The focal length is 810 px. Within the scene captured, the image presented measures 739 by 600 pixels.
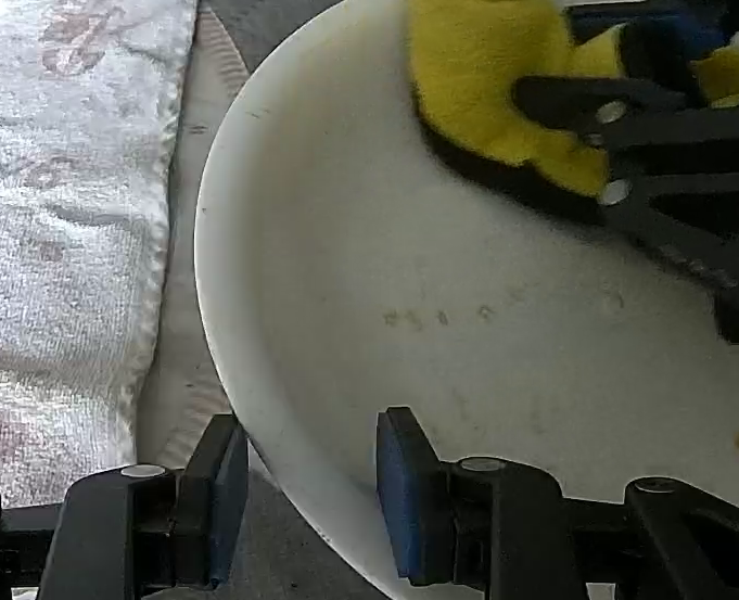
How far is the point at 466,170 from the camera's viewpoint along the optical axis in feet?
0.779

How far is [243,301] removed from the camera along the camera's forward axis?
17.2 cm

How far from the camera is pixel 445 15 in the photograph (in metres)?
0.208

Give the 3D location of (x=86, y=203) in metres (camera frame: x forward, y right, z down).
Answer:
(0.236, -0.086, -0.029)

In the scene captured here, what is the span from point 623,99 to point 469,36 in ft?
0.154

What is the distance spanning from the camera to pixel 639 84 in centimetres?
18.6

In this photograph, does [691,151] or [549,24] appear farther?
[549,24]

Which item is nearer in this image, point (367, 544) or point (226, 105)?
point (367, 544)

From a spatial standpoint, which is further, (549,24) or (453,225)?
(453,225)

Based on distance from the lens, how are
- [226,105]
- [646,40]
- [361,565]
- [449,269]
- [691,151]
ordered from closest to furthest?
[361,565]
[691,151]
[646,40]
[449,269]
[226,105]

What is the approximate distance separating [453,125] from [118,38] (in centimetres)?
13.4

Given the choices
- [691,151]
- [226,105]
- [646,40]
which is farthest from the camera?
[226,105]

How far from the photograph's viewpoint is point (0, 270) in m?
0.219

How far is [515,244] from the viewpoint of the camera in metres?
0.236

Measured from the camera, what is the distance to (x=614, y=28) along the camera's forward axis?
20.0 cm

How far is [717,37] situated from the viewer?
18.9 cm

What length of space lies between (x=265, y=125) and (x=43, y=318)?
0.269 ft

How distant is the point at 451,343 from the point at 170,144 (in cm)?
11.2

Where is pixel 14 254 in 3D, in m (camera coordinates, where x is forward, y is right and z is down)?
(0.222, -0.104, -0.012)

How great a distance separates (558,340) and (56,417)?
136mm

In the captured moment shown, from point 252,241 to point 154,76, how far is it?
0.375 feet

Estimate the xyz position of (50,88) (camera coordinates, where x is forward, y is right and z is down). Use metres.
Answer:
(0.262, -0.112, -0.074)

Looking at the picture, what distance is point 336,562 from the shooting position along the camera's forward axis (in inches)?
7.26
